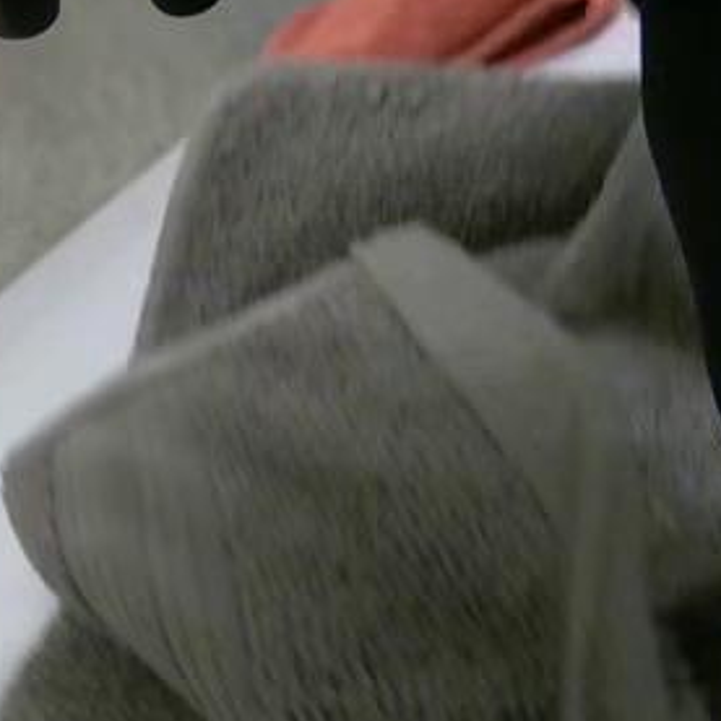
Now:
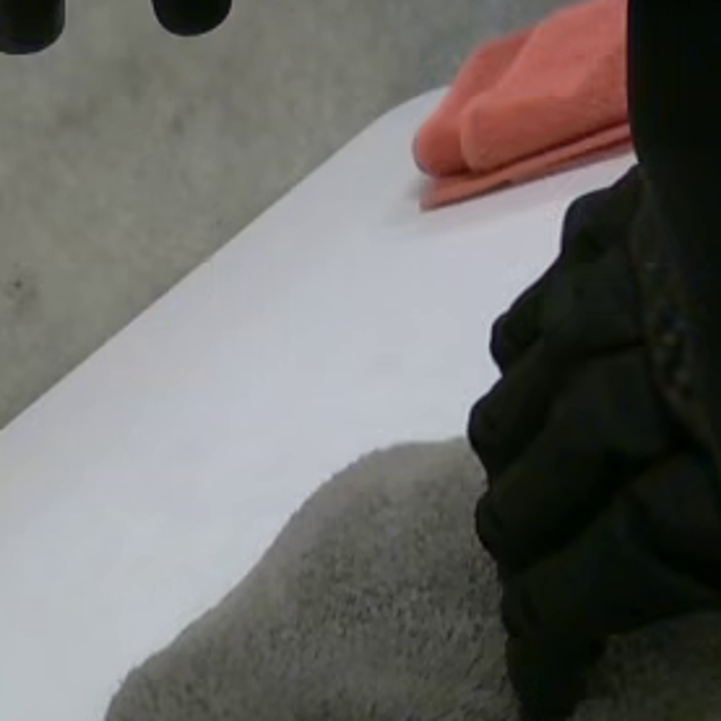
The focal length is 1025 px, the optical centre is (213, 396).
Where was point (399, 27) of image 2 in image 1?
[231, 16]
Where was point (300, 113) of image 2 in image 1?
[123, 110]
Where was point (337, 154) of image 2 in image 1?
[167, 153]
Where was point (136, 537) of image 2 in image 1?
out of view
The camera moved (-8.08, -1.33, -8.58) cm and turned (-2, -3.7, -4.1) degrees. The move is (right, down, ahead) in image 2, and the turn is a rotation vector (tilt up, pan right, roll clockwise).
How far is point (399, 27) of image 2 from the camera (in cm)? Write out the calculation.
In image 1: (231, 16)
Lens distortion: small
Without the rotation = (231, 16) rotated by (2, 3.7, 4.1) degrees = (327, -22)
Shift in x = 327 - 399 = -72 px
Pixels from centre = 327 - 213 = 114 px
Depth = (focal length * move right - pixels from centre * move ahead) / shift = (1025 * (-8.08) - 114 * (-8.58)) / (-72) = (-8282 - (-978.12)) / (-72) = -7303.88 / (-72) = 101.4 cm
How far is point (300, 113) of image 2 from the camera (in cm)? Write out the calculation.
In image 1: (123, 110)
Lens distortion: small
Without the rotation = (123, 110) rotated by (2, 3.7, 4.1) degrees = (211, 69)
Shift in x = 211 - 300 = -89 px
Pixels from centre = 211 - 213 = -2 px
Depth = (focal length * move right - pixels from centre * move ahead) / shift = (1025 * (-8.08) - (-2) * (-8.58)) / (-89) = (-8282 - 17.16) / (-89) = -8299.16 / (-89) = 93.2 cm
